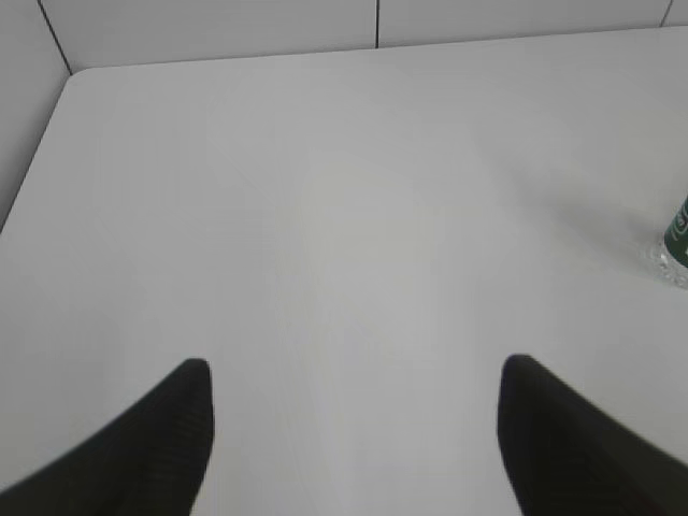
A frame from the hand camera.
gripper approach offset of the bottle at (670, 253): 32 centimetres
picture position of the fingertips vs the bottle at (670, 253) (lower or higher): Lower
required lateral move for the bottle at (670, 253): Right
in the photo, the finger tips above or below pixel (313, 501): Above
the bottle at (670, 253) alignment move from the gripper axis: Right: 27 centimetres and down: 10 centimetres
